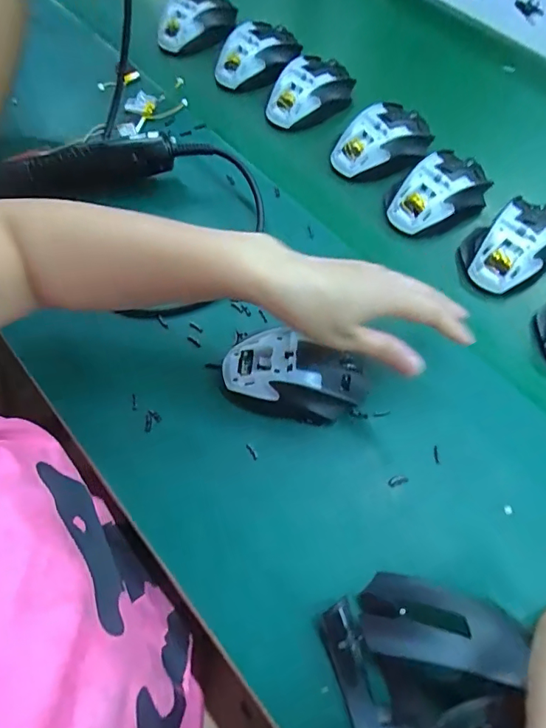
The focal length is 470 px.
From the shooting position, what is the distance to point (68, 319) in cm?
42.2

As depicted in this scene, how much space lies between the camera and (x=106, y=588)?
24.5 centimetres

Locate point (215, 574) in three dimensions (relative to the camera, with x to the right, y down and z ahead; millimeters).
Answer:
(-42, 153, 341)

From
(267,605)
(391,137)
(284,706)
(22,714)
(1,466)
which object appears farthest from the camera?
(391,137)

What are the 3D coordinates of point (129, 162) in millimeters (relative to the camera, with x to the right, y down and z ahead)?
(-140, -197, 455)

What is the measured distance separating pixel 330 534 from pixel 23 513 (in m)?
0.212

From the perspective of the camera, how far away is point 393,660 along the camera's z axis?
0.928 ft

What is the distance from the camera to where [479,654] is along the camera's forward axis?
27.3 cm

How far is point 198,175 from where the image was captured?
1.581 ft

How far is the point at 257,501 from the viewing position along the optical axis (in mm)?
360

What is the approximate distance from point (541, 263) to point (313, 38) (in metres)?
0.493

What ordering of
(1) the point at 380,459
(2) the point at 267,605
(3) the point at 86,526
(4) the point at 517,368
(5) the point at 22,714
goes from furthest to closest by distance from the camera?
(4) the point at 517,368 > (1) the point at 380,459 > (2) the point at 267,605 > (3) the point at 86,526 > (5) the point at 22,714

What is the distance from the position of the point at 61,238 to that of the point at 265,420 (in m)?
0.195

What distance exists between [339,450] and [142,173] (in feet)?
1.089

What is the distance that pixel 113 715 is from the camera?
20.5cm

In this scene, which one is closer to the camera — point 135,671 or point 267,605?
point 135,671

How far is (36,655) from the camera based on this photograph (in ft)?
0.626

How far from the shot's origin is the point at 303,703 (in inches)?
11.69

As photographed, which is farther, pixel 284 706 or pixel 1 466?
pixel 284 706

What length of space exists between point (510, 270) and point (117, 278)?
0.342m

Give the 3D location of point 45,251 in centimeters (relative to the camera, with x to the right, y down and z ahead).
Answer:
(-14.4, -7.1, 29.6)

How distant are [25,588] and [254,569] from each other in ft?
0.575

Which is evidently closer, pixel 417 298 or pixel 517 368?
pixel 417 298
